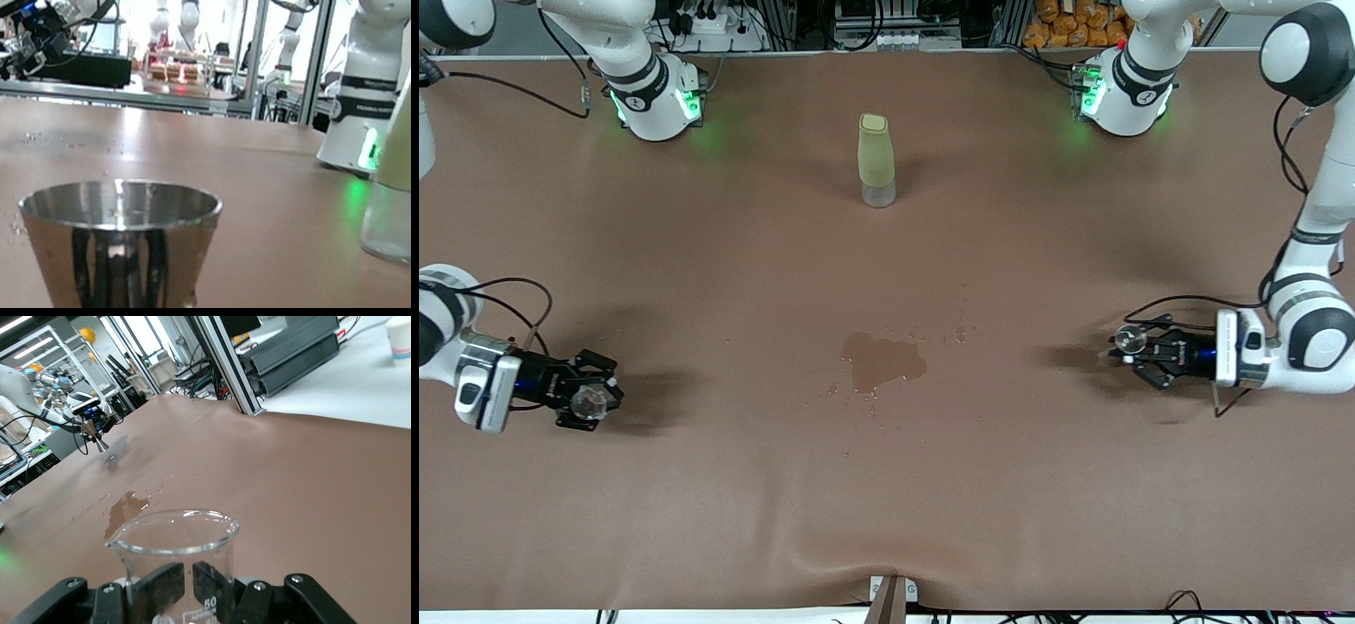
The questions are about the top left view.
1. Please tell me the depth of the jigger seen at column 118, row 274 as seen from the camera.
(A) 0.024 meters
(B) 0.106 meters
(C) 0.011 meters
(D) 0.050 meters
(B)
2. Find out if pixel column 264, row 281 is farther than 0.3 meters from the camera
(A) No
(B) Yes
(B)
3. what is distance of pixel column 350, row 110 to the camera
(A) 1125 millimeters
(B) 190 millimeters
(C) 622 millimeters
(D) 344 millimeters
(A)
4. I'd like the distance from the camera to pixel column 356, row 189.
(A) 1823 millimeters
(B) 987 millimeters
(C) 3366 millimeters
(B)
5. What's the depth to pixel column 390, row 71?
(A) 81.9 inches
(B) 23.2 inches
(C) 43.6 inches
(C)
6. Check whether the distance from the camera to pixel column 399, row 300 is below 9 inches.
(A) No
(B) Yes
(A)
